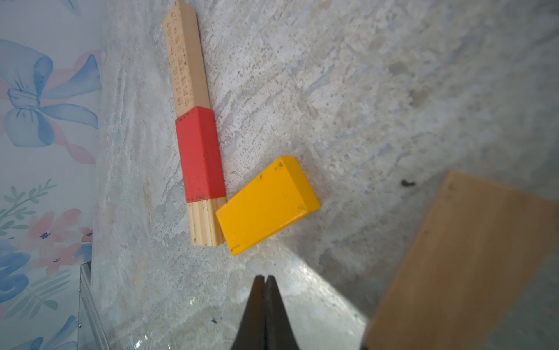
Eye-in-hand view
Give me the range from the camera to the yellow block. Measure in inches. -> I'd estimate 4.0 in.
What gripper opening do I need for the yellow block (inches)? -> 1.1 in
